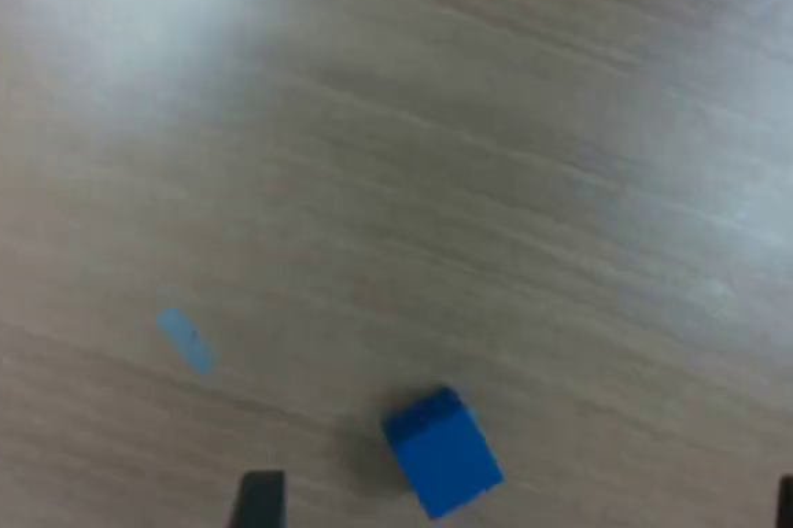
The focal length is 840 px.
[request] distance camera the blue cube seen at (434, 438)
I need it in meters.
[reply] around 0.25 m
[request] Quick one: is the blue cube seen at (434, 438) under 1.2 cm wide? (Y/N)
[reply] N
